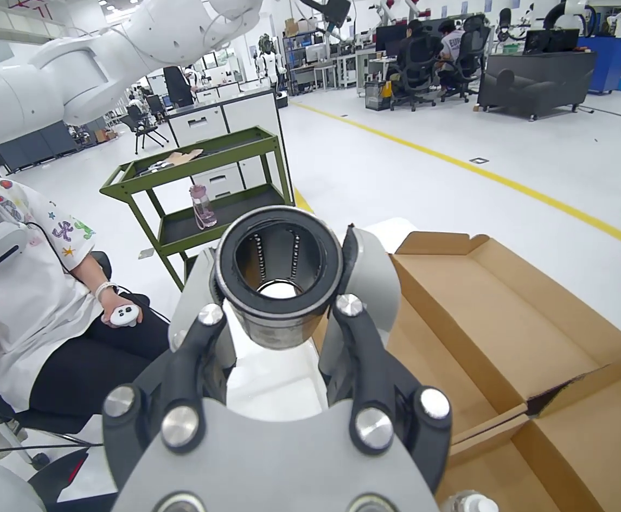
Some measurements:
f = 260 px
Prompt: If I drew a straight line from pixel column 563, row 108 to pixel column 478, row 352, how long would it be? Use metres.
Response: About 4.158 metres apart.

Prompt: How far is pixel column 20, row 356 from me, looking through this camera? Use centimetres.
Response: Its depth is about 51.4 centimetres.

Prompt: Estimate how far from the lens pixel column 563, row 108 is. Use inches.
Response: I'd say 114.3 inches.

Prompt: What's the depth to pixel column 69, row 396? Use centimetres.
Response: It's 53.9 centimetres away.

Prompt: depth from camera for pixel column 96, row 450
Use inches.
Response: The camera is 23.2 inches from pixel column 96, row 450.

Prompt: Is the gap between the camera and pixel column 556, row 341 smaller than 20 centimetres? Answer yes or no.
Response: No.

